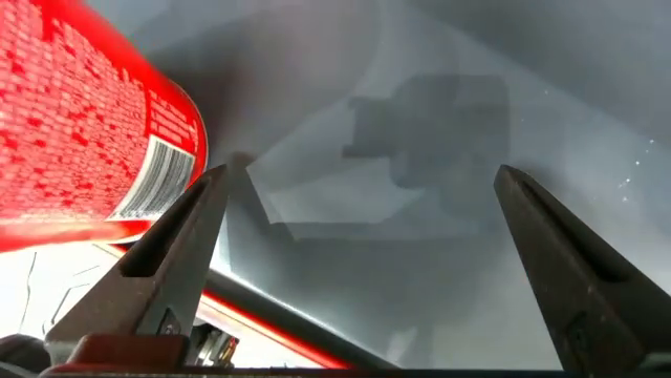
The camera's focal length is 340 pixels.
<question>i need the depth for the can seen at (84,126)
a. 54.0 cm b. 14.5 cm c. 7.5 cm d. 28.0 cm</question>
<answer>c. 7.5 cm</answer>
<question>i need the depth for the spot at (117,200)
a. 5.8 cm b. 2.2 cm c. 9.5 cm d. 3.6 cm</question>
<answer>c. 9.5 cm</answer>
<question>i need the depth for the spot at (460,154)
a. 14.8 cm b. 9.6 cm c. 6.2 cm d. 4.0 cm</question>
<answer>a. 14.8 cm</answer>
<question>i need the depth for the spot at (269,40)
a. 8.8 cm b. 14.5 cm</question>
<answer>b. 14.5 cm</answer>
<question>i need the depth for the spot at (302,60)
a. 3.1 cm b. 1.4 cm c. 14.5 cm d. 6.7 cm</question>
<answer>c. 14.5 cm</answer>
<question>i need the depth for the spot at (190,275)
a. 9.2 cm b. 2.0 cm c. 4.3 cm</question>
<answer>a. 9.2 cm</answer>
